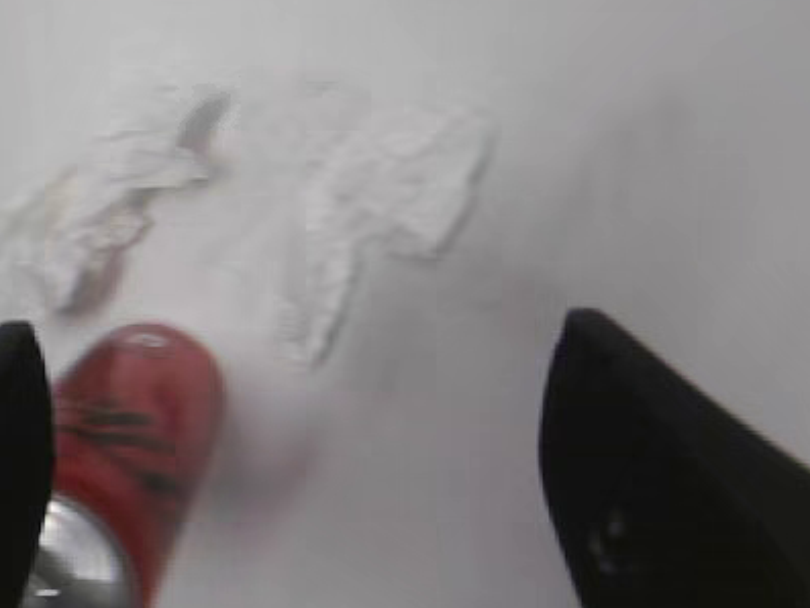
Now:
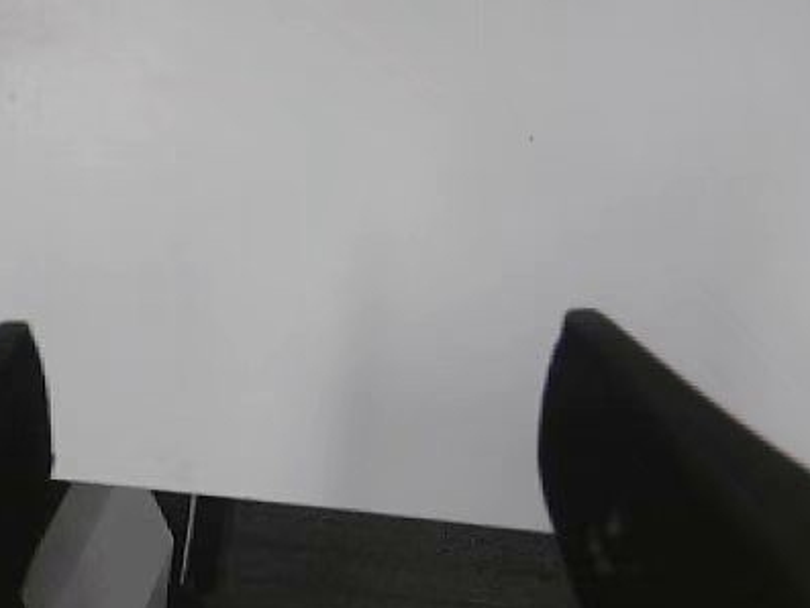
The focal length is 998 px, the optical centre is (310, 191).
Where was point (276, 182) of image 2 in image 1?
out of view
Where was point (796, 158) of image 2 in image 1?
out of view
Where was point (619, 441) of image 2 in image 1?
on the gripper
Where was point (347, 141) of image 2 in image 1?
out of view
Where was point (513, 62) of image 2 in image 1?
out of view
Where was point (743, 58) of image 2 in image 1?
out of view
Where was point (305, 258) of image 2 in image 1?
out of view
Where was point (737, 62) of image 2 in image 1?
out of view
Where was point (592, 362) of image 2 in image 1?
on the gripper
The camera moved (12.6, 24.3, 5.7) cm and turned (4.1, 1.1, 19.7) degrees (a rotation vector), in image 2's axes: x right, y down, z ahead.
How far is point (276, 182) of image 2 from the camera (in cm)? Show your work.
Match in image 1: out of view, so can't triangulate
Estimated depth ≈ 28.2 cm
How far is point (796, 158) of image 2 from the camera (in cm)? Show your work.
Match in image 1: out of view, so can't triangulate
Estimated depth ≈ 28.4 cm
